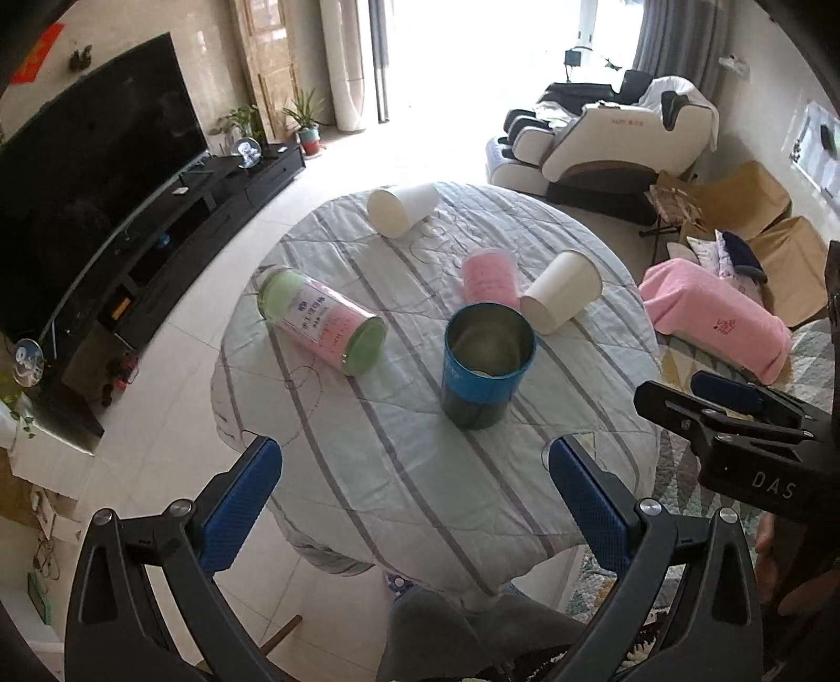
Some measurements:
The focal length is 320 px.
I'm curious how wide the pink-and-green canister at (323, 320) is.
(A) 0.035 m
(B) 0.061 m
(B)
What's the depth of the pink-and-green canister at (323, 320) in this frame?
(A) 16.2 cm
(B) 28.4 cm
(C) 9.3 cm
(B)
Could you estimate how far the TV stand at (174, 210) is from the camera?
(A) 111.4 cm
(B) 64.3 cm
(A)
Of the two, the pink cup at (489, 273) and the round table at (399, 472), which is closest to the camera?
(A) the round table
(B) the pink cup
(A)
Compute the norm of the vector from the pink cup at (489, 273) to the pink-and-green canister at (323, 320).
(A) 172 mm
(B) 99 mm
(A)
